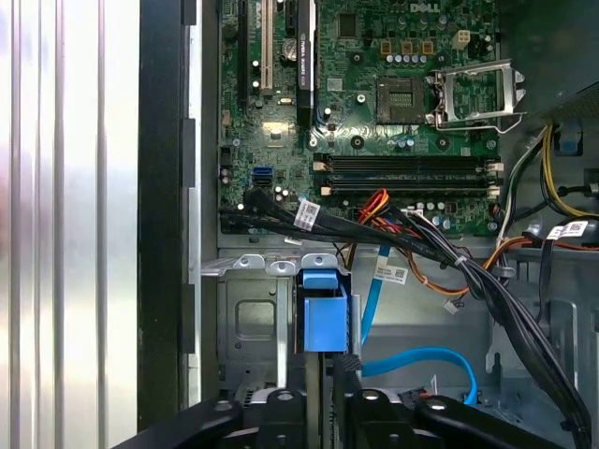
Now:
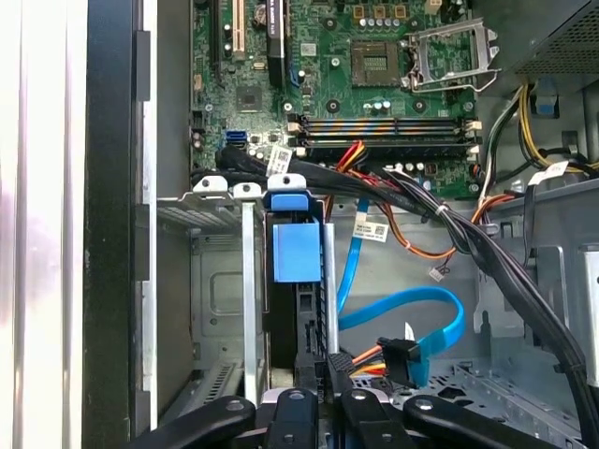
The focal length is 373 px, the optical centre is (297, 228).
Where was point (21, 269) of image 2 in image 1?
[59, 291]
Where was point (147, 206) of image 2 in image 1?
[192, 285]
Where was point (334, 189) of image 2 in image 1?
[357, 238]
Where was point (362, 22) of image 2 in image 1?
[389, 59]
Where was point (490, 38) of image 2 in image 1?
[517, 81]
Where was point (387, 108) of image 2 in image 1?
[411, 146]
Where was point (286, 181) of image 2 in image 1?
[318, 260]
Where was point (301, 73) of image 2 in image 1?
[328, 110]
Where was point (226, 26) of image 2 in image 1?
[255, 62]
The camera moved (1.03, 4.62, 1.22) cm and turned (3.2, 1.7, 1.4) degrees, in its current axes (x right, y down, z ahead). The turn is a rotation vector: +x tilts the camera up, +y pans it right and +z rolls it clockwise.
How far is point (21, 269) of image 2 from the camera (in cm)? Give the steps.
In image 1: (59, 291)
Lens distortion: small
With the camera's turn undone = (59, 291) rotated by (-3.2, -1.7, -1.4) degrees = (42, 320)
Parallax in y = 320 - 269 = 51 px
Pixels from centre = 320 - 228 = 92 px
Depth = (focal length * move down - pixels from centre * move ahead) / parallax = (373 * 4.62 - 92 * 1.22) / 51 = (1723.26 - 112.24) / 51 = 1611.02 / 51 = 31.6 cm
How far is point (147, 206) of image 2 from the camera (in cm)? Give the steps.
In image 1: (192, 285)
Lens distortion: small
With the camera's turn undone = (192, 285) rotated by (-3.2, -1.7, -1.4) degrees = (180, 310)
Parallax in y = 310 - 206 = 104 px
Pixels from centre = 310 - 228 = 82 px
Depth = (focal length * move down - pixels from centre * move ahead) / parallax = (373 * 4.62 - 82 * 1.22) / 104 = (1723.26 - 100.04) / 104 = 1623.22 / 104 = 15.6 cm
